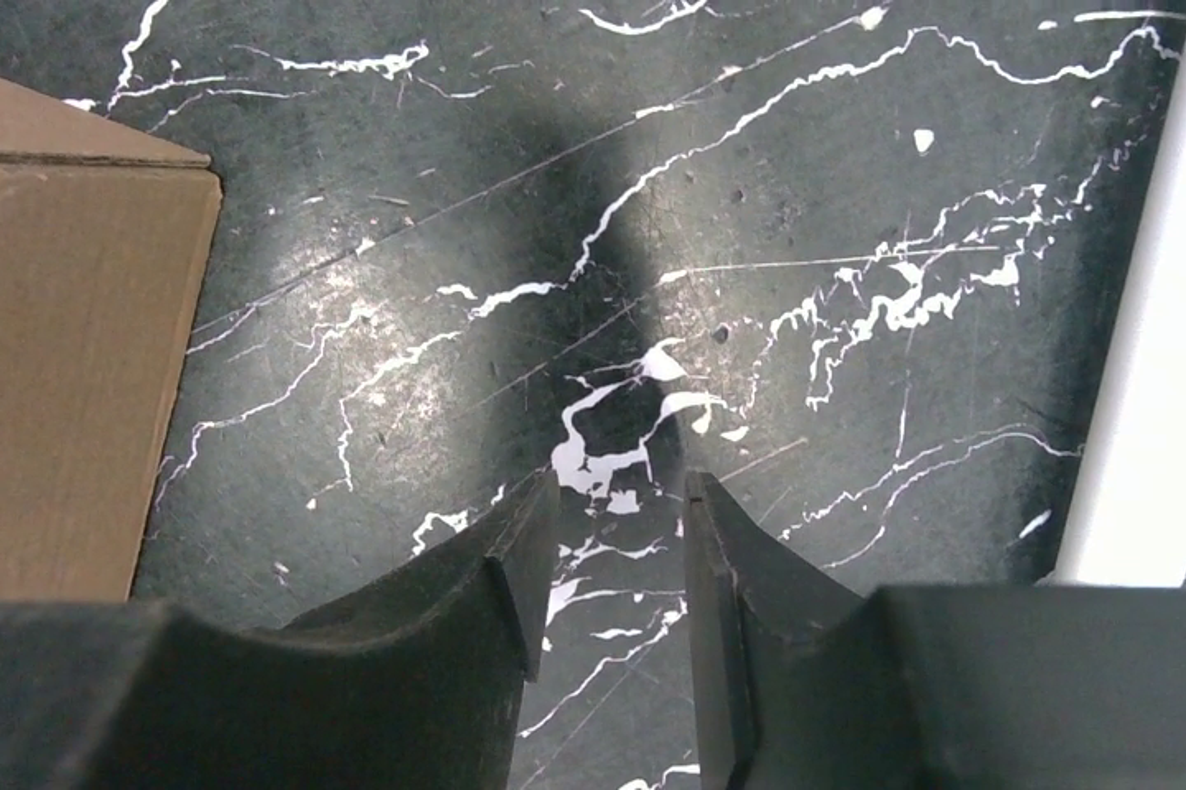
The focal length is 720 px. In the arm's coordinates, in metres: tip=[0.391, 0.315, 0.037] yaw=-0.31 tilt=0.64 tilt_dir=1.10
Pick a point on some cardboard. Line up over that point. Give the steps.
Cardboard: pixel (86, 201)
Where the gripper would land: (610, 461)
Offset right in the image ≈ -0.076 m
Offset up in the image ≈ 0.057 m
Image right, in the arm's axes = (cos(yaw), sin(yaw)) = (cos(-0.31), sin(-0.31)) = (0.952, -0.305)
Image up, in the arm's axes = (-sin(yaw), cos(yaw)) = (0.305, 0.952)
Move = offset right × image right + offset up × image up = -0.076 × (0.952, -0.305) + 0.057 × (0.305, 0.952) = (-0.055, 0.077) m
New position = tip + move = (0.391, 0.315) + (-0.055, 0.077) = (0.336, 0.392) m
Distance to move = √((-0.055)² + 0.077²) = 0.095 m
Lined up before moving (within 0.02 m)? 0.095 ≥ 0.02, so no
